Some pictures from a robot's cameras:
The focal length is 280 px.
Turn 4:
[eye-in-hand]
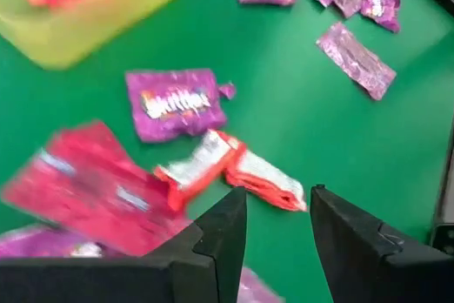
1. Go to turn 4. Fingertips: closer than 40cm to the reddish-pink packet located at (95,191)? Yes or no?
Yes.
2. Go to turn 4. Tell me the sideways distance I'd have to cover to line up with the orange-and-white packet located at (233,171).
Left: 2.9cm.
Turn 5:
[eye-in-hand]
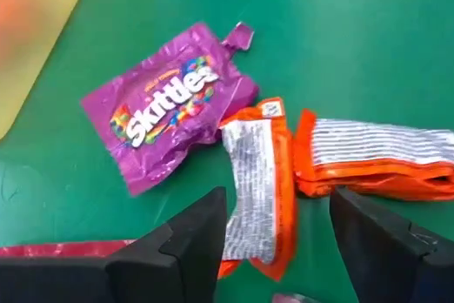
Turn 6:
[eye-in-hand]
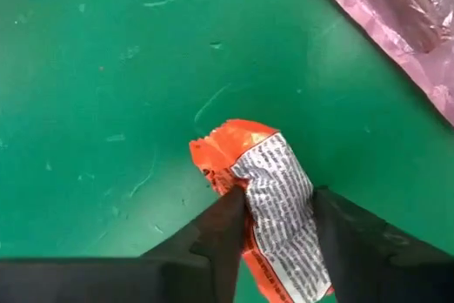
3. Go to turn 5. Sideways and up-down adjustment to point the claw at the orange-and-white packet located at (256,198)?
Left: 0.9cm, down: 0.5cm.
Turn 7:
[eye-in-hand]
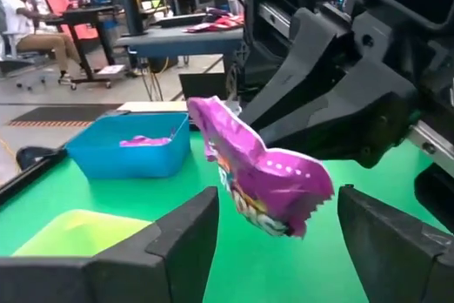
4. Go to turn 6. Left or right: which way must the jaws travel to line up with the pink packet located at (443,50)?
Right.
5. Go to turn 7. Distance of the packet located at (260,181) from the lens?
9.3cm.
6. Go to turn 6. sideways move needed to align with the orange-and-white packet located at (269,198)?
Left: 0.5cm.
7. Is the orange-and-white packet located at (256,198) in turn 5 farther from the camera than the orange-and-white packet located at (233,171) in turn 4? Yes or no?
No.
